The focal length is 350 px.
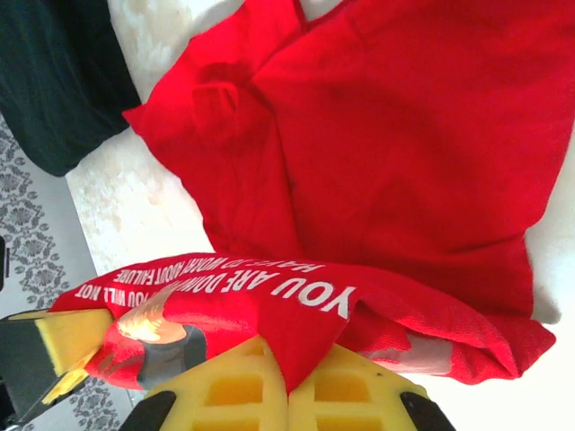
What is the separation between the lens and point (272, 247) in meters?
0.249

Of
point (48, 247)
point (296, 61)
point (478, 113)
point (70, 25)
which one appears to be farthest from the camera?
point (48, 247)

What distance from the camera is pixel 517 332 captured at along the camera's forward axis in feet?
0.512

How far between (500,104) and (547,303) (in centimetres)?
9.9

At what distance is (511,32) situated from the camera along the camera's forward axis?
0.137 metres

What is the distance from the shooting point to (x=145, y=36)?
0.310m

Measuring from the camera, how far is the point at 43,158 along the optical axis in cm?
47.2

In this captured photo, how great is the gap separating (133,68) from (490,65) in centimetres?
31.5

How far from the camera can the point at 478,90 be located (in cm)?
15.0

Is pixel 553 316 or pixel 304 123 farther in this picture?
pixel 304 123

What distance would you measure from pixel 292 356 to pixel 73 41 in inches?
14.84

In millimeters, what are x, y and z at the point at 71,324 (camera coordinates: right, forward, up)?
(-128, 207, -62)

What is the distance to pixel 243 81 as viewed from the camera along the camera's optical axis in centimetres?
23.4

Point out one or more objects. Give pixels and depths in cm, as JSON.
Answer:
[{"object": "red t-shirt", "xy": [404, 135], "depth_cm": 17.6}]

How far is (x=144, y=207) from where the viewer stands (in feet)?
1.391

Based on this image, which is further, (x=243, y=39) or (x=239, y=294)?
(x=243, y=39)

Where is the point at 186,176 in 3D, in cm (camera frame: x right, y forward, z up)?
(-8.7, 30.5, 3.7)
